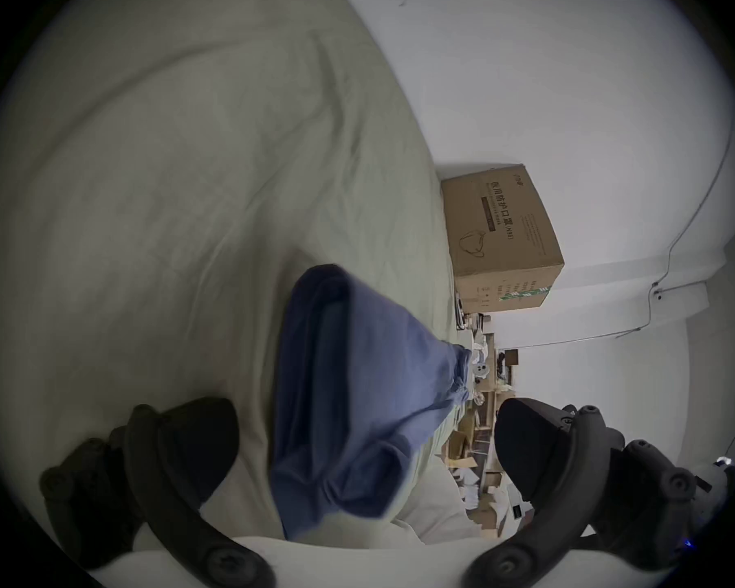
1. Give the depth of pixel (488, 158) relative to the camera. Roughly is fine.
I'd say 941 millimeters.
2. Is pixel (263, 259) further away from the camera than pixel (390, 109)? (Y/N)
N
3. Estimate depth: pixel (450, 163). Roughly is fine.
Roughly 1017 millimeters.
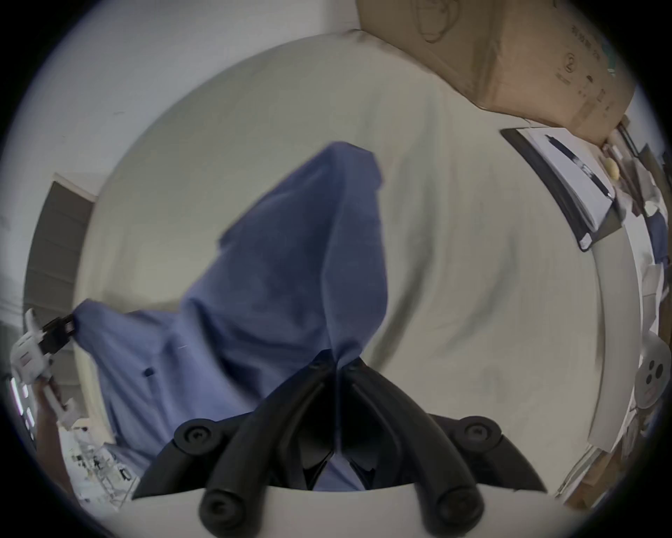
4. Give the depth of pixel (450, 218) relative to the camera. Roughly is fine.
I'd say 124 millimeters.
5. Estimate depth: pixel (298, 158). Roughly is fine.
Roughly 159 millimeters.
